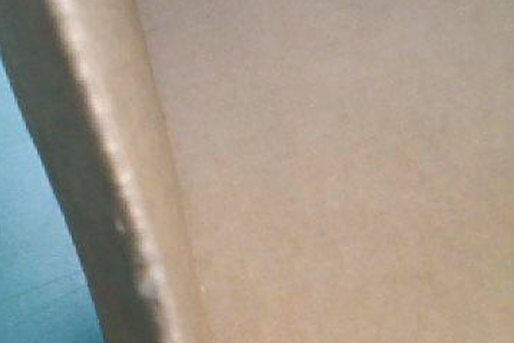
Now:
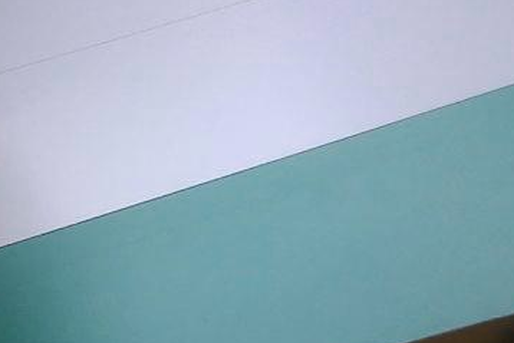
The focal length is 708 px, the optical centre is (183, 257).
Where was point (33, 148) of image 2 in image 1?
out of view
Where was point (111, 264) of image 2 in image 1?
out of view
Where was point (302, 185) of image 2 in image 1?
out of view
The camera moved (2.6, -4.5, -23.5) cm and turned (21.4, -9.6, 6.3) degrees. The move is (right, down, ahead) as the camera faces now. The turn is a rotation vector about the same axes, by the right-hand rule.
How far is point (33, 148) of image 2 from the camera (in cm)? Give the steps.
Match in image 1: out of view, so can't triangulate
Depth by eye ≈ 182.5 cm
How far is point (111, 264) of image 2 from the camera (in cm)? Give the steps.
Match in image 1: out of view, so can't triangulate
Depth by eye ≈ 73.0 cm
